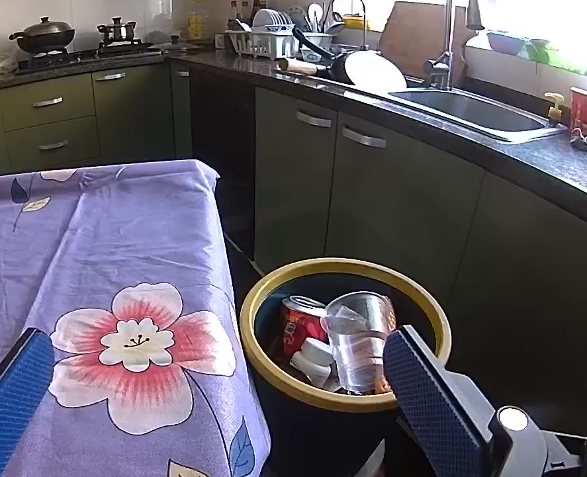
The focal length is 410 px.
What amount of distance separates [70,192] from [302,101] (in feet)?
2.146

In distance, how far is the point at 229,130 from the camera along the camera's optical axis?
4.716ft

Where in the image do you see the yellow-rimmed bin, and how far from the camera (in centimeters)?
(350, 415), 34.9 centimeters

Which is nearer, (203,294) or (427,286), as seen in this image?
(203,294)

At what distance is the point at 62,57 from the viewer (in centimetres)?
170.8

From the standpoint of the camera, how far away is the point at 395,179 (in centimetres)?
81.5

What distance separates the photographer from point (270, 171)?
4.132 feet

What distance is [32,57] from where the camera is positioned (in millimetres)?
1651

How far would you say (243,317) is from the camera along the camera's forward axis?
41.8 centimetres

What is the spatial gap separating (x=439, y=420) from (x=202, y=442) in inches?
7.98

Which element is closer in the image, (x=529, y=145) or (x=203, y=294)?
(x=203, y=294)

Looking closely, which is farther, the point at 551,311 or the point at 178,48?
the point at 178,48

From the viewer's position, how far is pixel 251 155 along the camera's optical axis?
133.9 cm

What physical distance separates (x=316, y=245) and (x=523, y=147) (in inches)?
25.24

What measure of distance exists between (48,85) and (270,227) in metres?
1.255

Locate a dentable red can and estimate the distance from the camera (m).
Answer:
(300, 325), 0.462 m

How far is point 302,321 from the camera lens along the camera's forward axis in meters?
0.463

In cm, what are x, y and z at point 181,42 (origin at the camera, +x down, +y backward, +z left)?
(-112.4, -207.4, 60.3)

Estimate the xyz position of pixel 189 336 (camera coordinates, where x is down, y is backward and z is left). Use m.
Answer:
(0.082, -0.325, 0.084)
